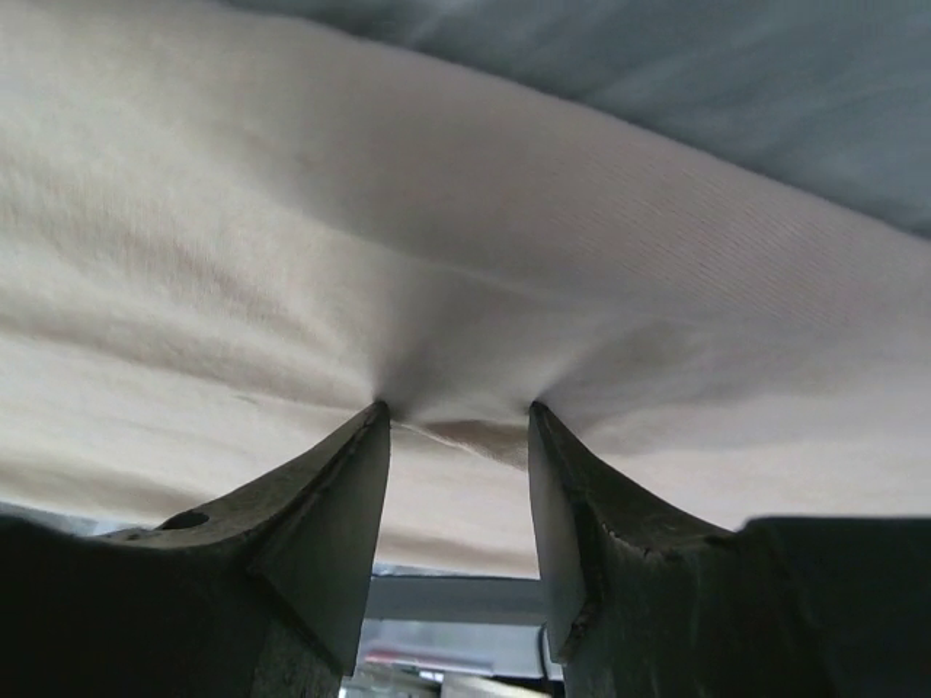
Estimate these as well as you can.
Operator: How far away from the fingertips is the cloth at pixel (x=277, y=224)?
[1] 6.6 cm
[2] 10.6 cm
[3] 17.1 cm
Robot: 1
